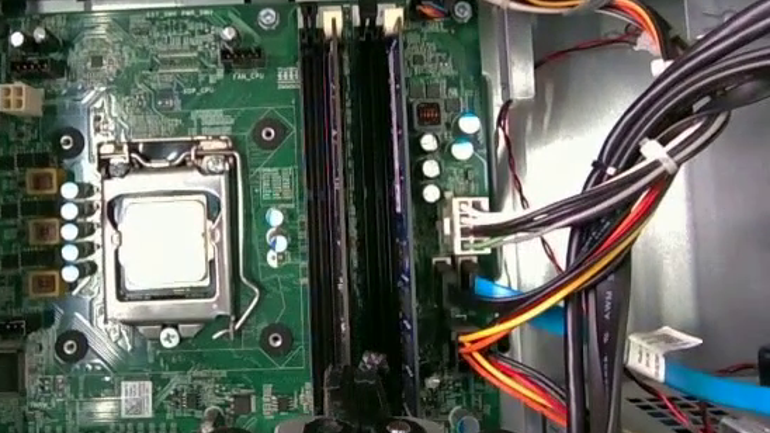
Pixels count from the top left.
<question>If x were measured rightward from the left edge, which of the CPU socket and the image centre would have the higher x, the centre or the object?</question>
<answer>the centre</answer>
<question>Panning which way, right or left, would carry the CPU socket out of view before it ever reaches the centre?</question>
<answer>right</answer>
